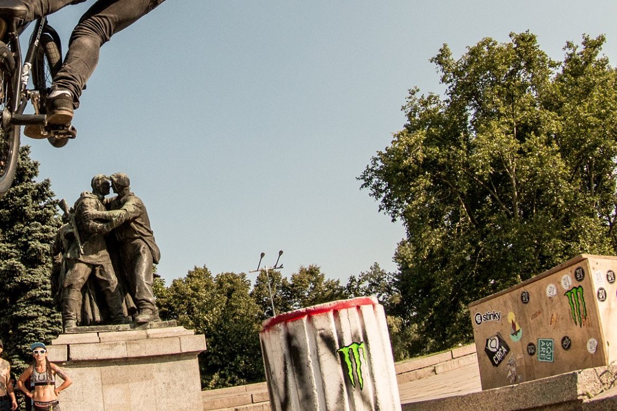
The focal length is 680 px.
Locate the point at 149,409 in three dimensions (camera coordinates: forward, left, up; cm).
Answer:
(973, 224, -287)

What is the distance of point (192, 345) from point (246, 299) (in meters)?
50.2

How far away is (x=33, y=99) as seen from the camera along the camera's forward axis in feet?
15.0

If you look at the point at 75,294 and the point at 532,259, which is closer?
the point at 75,294

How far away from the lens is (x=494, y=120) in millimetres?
29762

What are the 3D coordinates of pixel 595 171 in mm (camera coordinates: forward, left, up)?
(29185, -12195, 1466)

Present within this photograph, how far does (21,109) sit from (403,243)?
3019 cm

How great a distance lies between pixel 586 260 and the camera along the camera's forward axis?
136 inches

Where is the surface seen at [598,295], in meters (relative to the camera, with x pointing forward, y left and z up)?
(3.34, -1.40, -0.43)

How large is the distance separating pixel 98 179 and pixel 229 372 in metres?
9.14

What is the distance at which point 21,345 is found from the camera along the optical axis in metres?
27.9

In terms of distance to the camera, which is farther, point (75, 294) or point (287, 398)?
point (75, 294)

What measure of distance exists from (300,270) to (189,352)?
56.1 m

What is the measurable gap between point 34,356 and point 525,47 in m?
28.2

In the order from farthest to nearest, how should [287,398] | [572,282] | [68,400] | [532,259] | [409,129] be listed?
[409,129] > [532,259] > [68,400] > [572,282] > [287,398]

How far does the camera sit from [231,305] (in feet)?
188

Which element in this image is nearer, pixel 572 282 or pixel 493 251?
pixel 572 282

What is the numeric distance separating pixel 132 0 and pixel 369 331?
2825 mm

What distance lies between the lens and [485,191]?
102 ft

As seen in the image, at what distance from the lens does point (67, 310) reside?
1011 cm

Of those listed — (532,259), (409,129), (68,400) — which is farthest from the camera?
(409,129)

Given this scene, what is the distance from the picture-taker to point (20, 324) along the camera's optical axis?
28.4 metres

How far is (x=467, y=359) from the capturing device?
1352 cm
